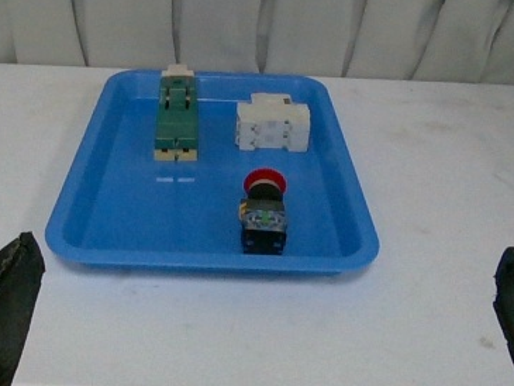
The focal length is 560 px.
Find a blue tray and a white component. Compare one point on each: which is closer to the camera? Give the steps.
Blue tray: at (130, 210), depth ≈ 51.6 cm
White component: at (271, 121), depth ≈ 58.9 cm
Compare the depths: 51.6 < 58.9
Closer to the camera: blue tray
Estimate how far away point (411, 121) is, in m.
0.672
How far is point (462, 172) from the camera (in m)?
0.585
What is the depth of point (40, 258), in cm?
10.2
